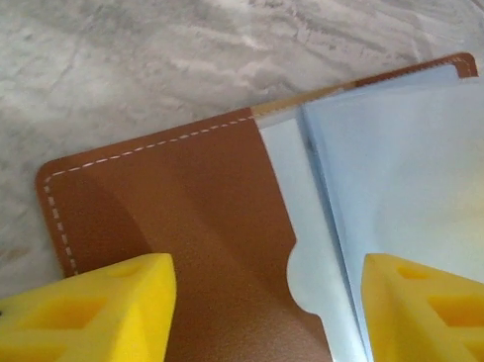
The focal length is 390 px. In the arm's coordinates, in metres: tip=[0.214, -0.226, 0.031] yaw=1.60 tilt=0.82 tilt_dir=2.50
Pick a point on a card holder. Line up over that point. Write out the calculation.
Card holder: at (188, 208)
Spot straight below the gripper: (233, 264)
Gap right in the picture: about -0.014 m
Gap up in the picture: about 0.016 m
Picture right, in the arm's axes = (cos(yaw), sin(yaw)) = (cos(1.60), sin(1.60)) = (-0.029, 1.000)
Picture up, in the arm's axes = (-sin(yaw), cos(yaw)) = (-1.000, -0.029)
Move = gap right * picture right + gap up * picture up = -0.014 * (-0.029, 1.000) + 0.016 * (-1.000, -0.029) = (-0.016, -0.014) m
Target = tip + move = (0.214, -0.226) + (-0.016, -0.014) = (0.198, -0.240) m
Distance to move = sqrt((-0.016)^2 + (-0.014)^2) = 0.021 m
Lined up to begin with (within 0.02 m)? 0.021 >= 0.02, so no
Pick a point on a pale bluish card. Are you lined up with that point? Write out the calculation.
Pale bluish card: at (416, 178)
Spot straight below the gripper: (233, 264)
Gap right in the picture: about 0.072 m
Gap up in the picture: about 0.025 m
Picture right, in the arm's axes = (cos(yaw), sin(yaw)) = (cos(1.60), sin(1.60)) = (-0.029, 1.000)
Picture up, in the arm's axes = (-sin(yaw), cos(yaw)) = (-1.000, -0.029)
Move = gap right * picture right + gap up * picture up = 0.072 * (-0.029, 1.000) + 0.025 * (-1.000, -0.029) = (-0.027, 0.071) m
Target = tip + move = (0.214, -0.226) + (-0.027, 0.071) = (0.187, -0.155) m
Distance to move = sqrt((-0.027)^2 + 0.071^2) = 0.076 m
Lined up (within 0.02 m)? 0.076 >= 0.02, so no
